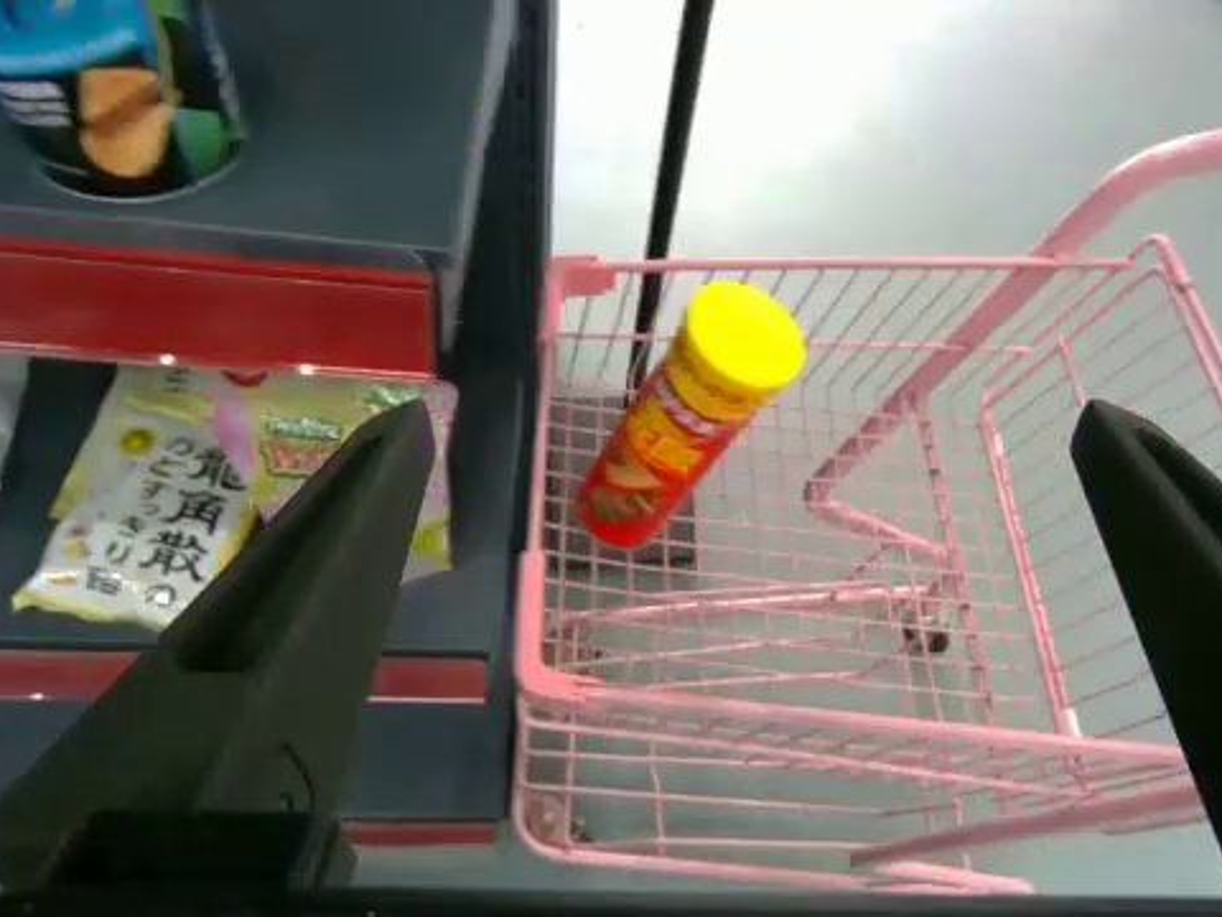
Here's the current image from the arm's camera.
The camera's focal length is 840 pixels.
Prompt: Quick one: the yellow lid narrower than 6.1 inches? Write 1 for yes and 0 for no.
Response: 1

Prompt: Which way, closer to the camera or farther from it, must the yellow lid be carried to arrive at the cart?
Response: Farther.

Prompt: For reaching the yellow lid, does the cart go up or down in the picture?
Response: Up.

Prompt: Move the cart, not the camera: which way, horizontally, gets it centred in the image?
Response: Left.

